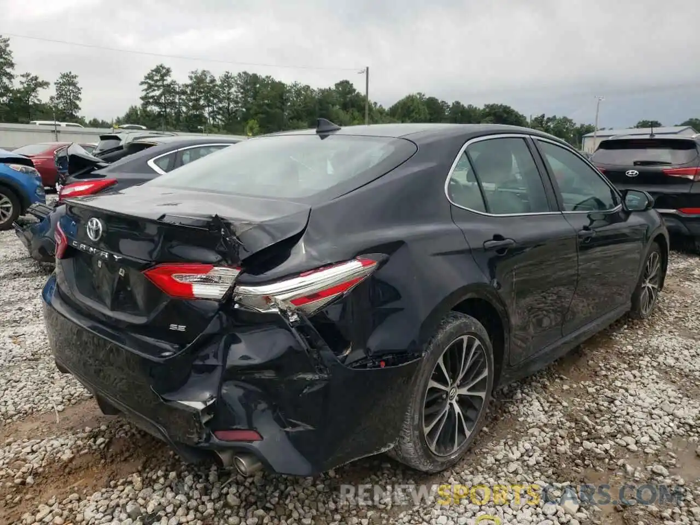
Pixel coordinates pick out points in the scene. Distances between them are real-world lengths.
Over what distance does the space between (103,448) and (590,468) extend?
2.39 meters

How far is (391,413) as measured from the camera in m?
2.10

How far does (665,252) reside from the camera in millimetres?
4809

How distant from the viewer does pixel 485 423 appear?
9.86ft

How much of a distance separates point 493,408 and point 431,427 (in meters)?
0.94

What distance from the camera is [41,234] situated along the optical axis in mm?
5551

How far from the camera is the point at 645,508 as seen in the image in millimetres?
2340

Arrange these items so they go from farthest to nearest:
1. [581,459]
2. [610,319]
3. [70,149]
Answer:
[70,149] → [610,319] → [581,459]

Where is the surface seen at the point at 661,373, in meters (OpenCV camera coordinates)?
(2.12, 0.75, 3.68)

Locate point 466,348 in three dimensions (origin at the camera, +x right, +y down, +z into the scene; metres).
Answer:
(0.53, 0.40, 2.48)

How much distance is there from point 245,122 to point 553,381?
266ft

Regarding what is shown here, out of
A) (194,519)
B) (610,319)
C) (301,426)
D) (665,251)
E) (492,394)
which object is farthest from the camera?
(665,251)

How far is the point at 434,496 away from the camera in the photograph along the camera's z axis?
2385 mm

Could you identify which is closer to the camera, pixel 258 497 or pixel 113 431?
pixel 258 497

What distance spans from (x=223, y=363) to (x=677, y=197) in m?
7.11

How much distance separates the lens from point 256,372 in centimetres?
181

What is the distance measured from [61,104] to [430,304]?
3434 inches

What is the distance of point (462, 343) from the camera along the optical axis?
2.44 metres

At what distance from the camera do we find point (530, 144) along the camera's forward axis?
3.31 metres

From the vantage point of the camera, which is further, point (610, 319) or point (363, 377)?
point (610, 319)

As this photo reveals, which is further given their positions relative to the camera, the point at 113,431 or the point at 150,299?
the point at 113,431

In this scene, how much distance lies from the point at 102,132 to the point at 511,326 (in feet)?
124

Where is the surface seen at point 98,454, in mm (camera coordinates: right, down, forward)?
(-1220, 929, 2615)
